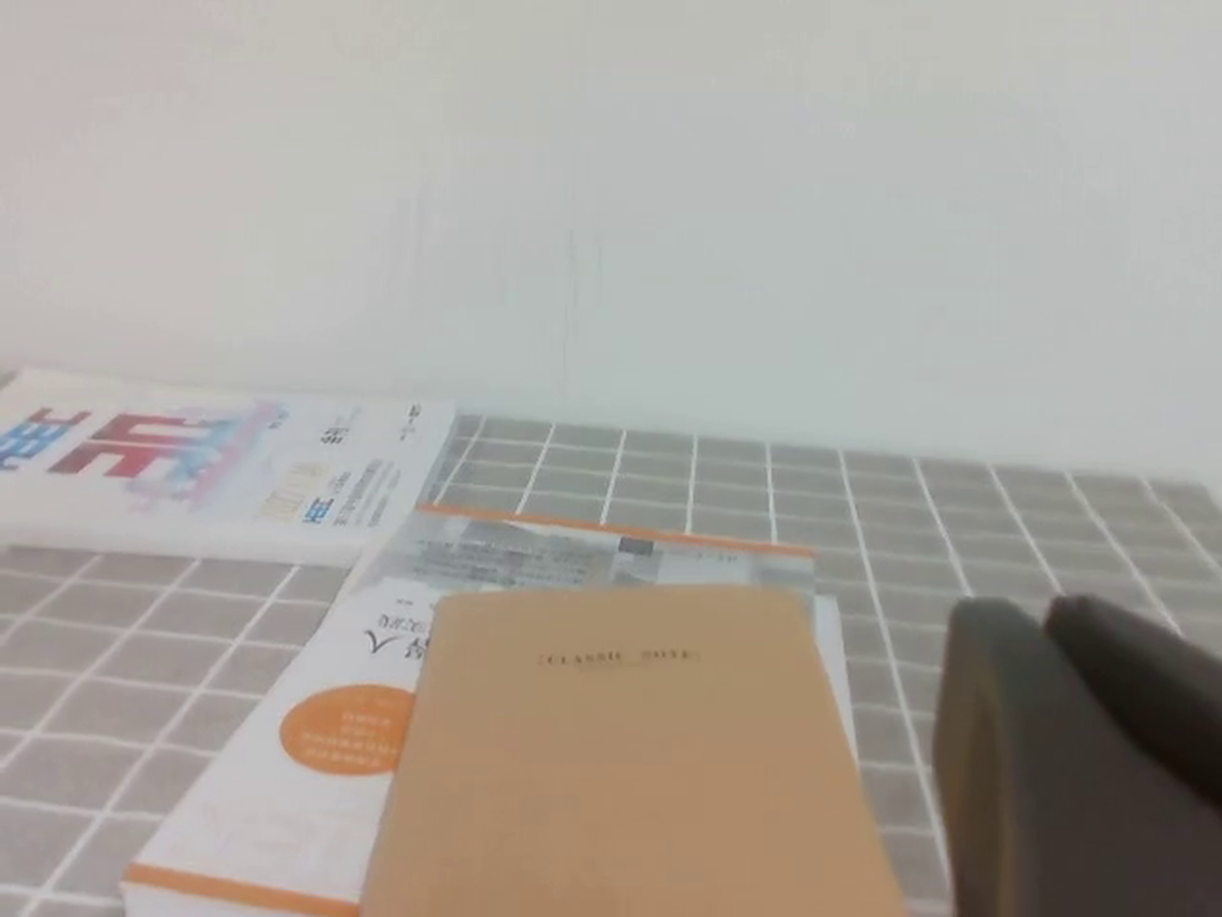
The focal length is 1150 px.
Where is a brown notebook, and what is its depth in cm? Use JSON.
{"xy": [625, 753], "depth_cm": 35.2}
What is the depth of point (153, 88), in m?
0.64
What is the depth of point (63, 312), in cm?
71.8
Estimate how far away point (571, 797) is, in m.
0.33
